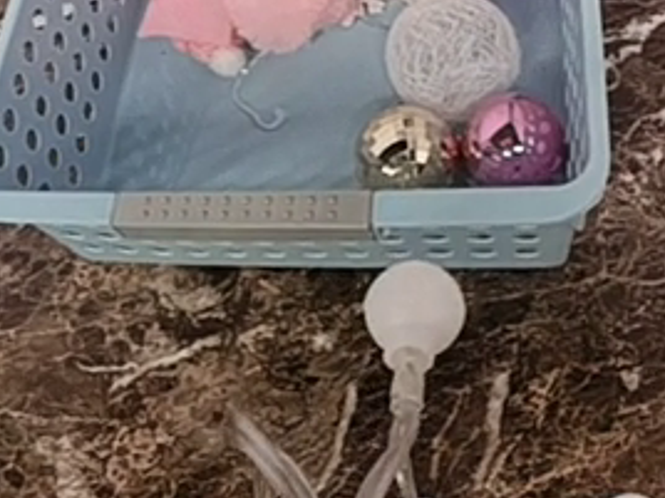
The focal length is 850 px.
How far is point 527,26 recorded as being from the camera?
327 mm

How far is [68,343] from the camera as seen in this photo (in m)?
0.333

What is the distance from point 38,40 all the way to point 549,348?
22.1cm

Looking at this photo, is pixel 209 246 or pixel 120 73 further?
pixel 120 73

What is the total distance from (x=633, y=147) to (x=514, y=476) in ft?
0.432

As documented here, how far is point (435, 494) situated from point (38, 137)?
195 mm

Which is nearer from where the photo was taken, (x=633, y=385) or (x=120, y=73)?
(x=633, y=385)

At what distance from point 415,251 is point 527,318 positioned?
0.048 metres

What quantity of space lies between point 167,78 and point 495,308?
6.84 inches

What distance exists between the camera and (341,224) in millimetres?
234

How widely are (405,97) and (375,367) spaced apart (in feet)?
0.331

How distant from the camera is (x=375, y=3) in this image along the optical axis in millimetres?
351

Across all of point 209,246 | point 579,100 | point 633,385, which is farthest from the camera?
point 209,246

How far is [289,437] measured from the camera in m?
0.300

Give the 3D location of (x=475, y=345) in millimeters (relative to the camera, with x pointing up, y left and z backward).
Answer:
(-35, -50, -298)

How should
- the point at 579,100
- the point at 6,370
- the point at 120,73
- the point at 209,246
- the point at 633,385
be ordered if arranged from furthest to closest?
the point at 120,73
the point at 6,370
the point at 209,246
the point at 633,385
the point at 579,100

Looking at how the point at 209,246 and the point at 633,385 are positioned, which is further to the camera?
the point at 209,246

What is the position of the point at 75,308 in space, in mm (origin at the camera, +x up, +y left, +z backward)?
(-25, 105, -338)

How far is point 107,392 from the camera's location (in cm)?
32.2

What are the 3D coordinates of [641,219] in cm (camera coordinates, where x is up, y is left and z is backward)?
(1.0, -11.4, -30.0)

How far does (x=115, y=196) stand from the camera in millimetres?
252

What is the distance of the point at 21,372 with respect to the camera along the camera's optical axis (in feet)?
1.092

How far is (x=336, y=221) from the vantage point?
0.234 meters
